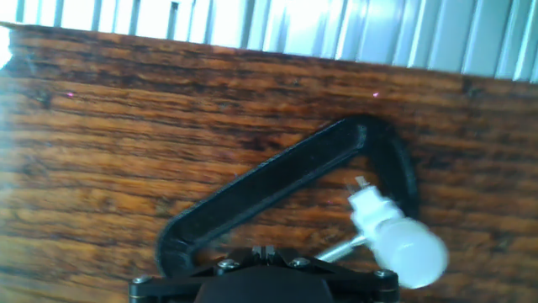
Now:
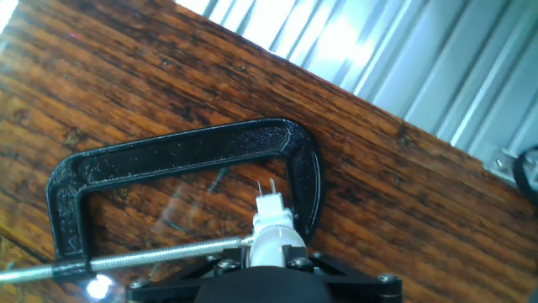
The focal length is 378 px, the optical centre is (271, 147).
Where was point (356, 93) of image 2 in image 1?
[411, 63]
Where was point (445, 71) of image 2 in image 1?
[486, 12]
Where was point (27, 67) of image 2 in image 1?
[95, 157]
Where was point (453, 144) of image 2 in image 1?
[516, 78]
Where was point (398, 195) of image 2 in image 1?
[481, 146]
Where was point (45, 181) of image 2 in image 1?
[151, 254]
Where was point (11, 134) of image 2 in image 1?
[104, 224]
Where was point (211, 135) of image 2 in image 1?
[288, 158]
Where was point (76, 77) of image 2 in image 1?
[144, 150]
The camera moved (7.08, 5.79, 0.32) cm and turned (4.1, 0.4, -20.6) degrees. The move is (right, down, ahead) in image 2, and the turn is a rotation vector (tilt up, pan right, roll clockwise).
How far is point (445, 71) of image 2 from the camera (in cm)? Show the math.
In image 1: (486, 12)
Lens distortion: small
With the camera's turn undone = (486, 12) rotated by (-4.1, -0.4, 20.6) degrees = (508, 123)
Parallax in x = 508 − 445 = 63 px
Pixels from centre = 508 − 271 = 237 px
Depth = (focal length × move right − pixels from centre × move ahead) ÷ parallax = (378 × 7.08 − 237 × 0.32) ÷ 63 = (2676.24 − 75.84) ÷ 63 = 2600.4 ÷ 63 = 41.3 cm
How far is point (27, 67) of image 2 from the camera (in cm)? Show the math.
In image 1: (95, 157)
Lens distortion: small
With the camera's turn undone = (95, 157) rotated by (-4.1, -0.4, 20.6) degrees = (95, 120)
Parallax in x = 95 − 27 = 68 px
Pixels from centre = 95 − 271 = -176 px
Depth = (focal length × move right − pixels from centre × move ahead) ÷ parallax = (378 × 7.08 − (-176) × 0.32) ÷ 68 = (2676.24 − (-56.32)) ÷ 68 = 2732.56 ÷ 68 = 40.2 cm
